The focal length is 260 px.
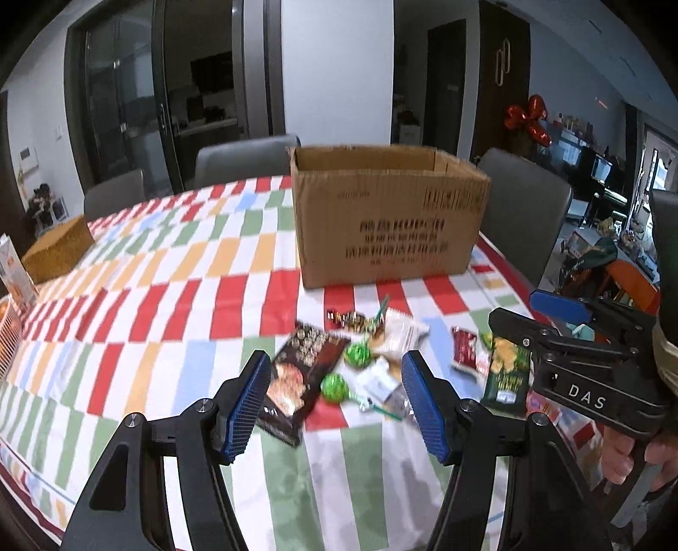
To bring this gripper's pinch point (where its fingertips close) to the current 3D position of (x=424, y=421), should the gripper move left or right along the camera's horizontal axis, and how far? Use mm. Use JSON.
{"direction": "right", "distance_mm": 31}

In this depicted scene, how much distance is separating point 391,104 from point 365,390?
1.499 meters

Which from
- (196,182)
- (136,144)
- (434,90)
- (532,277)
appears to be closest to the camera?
(532,277)

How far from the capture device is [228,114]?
2714 millimetres

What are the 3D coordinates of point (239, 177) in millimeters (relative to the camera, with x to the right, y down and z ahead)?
(-313, -360, 751)

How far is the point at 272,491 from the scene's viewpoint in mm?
158

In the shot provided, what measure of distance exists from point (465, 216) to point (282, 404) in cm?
28.6

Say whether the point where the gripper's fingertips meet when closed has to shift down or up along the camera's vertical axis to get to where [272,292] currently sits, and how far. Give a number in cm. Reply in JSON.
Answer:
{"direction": "up", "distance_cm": 3.0}

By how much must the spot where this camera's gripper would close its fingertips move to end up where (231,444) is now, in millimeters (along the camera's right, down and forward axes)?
(-32, 13, -66)

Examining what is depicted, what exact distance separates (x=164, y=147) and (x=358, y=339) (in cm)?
171.2

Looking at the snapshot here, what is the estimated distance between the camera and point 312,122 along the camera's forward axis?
1.210 metres

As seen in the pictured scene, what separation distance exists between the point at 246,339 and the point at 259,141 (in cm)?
72.5

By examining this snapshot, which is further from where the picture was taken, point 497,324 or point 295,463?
point 295,463

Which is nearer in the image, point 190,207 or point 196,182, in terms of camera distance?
point 190,207

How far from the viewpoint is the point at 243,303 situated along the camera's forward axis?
31.6 centimetres

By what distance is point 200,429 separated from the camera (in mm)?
63

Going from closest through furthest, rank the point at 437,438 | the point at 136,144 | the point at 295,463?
the point at 437,438 → the point at 295,463 → the point at 136,144

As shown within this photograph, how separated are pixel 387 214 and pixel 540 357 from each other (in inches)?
8.43

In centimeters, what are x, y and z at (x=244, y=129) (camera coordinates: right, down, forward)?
(-59.1, -102.9, 138.5)

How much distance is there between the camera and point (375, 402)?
221mm

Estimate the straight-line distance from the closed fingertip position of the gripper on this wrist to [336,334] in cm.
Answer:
15.1

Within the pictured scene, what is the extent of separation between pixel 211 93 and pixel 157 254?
11.778 ft

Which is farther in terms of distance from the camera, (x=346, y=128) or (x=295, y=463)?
(x=346, y=128)

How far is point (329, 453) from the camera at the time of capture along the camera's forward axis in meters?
0.185

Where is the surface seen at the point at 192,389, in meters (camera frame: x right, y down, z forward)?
(-0.147, 0.103, 0.224)

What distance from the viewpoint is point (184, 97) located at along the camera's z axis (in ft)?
7.989

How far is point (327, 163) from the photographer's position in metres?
0.355
